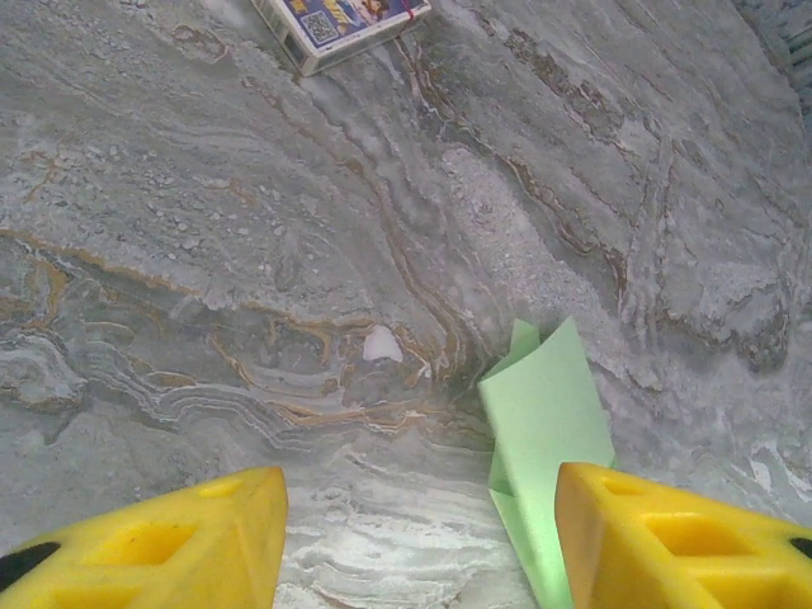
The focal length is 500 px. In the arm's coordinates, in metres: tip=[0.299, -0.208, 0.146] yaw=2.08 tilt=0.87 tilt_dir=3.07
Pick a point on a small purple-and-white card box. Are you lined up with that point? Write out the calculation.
Small purple-and-white card box: pixel (343, 19)
Going straight down, the gripper lands at: (242, 460)
Error right in the image ≈ 0.024 m
Error up in the image ≈ 0.208 m
Image right, in the arm's axes = (cos(yaw), sin(yaw)) = (cos(2.08), sin(2.08)) = (-0.487, 0.873)
Image up, in the arm's axes = (-sin(yaw), cos(yaw)) = (-0.873, -0.487)
Move = error right × image right + error up × image up = 0.024 × (-0.487, 0.873) + 0.208 × (-0.873, -0.487) = (-0.193, -0.080) m
Goal = tip + move = (0.299, -0.208) + (-0.193, -0.080) = (0.106, -0.288) m
Distance to move = √((-0.193)² + (-0.080)²) = 0.209 m
Lined up (within 0.02 m)? 0.209 ≥ 0.02, so no
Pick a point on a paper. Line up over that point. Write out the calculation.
Paper: pixel (546, 419)
Going straight down, the gripper lands at: (242, 460)
Error right in the image ≈ 0.150 m
Error up in the image ≈ 0.018 m
Image right, in the arm's axes = (cos(yaw), sin(yaw)) = (cos(2.08), sin(2.08)) = (-0.487, 0.873)
Image up, in the arm's axes = (-sin(yaw), cos(yaw)) = (-0.873, -0.487)
Move = error right × image right + error up × image up = 0.150 × (-0.487, 0.873) + 0.018 × (-0.873, -0.487) = (-0.089, 0.122) m
Goal = tip + move = (0.299, -0.208) + (-0.089, 0.122) = (0.210, -0.086) m
Distance to move = √((-0.089)² + 0.122²) = 0.151 m
Lined up before the move (within 0.02 m)? 0.151 ≥ 0.02, so no
